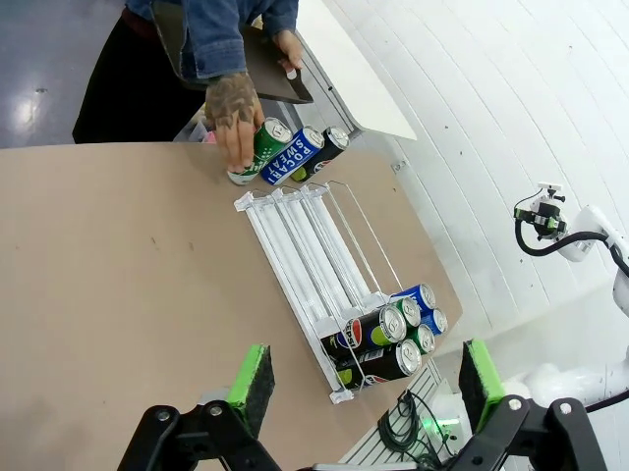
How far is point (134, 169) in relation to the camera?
481 mm

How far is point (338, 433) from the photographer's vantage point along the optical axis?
527 mm

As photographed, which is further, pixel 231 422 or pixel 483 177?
pixel 483 177

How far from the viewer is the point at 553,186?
0.80m

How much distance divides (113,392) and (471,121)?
200.2 cm

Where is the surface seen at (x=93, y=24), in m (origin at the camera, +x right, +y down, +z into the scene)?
(-1.320, -1.301, 1.585)

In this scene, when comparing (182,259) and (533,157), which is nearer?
(182,259)

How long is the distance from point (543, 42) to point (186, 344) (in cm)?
213.5

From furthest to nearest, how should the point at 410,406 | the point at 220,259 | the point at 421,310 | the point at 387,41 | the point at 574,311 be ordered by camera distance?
the point at 387,41 > the point at 574,311 > the point at 410,406 > the point at 421,310 > the point at 220,259

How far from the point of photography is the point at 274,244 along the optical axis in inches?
23.98

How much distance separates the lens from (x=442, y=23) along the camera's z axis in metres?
1.78

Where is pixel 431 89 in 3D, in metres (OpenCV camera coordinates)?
(0.701, -0.875, 1.890)

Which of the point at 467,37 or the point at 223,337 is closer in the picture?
the point at 223,337

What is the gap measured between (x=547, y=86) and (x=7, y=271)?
2.17 metres

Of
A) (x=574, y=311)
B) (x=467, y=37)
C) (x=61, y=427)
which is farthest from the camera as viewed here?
(x=467, y=37)

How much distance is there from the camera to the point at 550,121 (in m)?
1.51

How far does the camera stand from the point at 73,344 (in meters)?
0.33

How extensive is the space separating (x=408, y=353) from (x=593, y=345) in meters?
1.71

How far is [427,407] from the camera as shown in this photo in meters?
0.91

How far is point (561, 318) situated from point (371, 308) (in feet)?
5.04

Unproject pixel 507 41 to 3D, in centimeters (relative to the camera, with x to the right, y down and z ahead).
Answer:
(109.3, -110.6, 157.2)

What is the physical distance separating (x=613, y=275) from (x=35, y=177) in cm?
217.7

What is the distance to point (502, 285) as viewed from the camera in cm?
177.3
